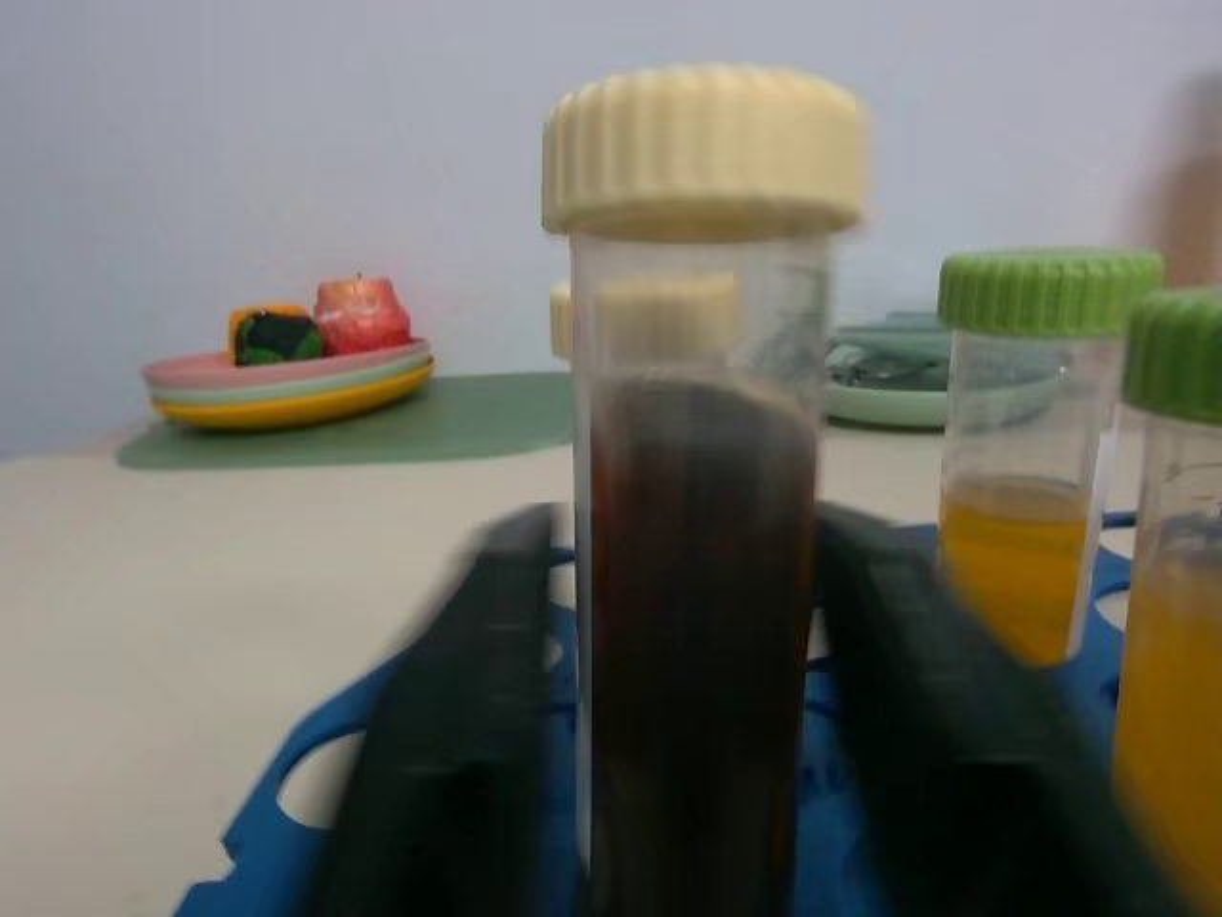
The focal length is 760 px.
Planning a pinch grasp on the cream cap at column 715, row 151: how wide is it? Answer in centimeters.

It measures about 1.5 centimeters.

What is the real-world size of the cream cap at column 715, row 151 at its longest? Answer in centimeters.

I make the cream cap at column 715, row 151 about 3.1 centimeters.

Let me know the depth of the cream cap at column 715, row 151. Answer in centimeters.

It's about 6.5 centimeters away.

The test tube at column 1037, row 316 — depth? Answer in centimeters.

About 11.8 centimeters from the camera.

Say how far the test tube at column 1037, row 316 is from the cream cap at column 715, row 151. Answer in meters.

Approximately 0.078 meters.

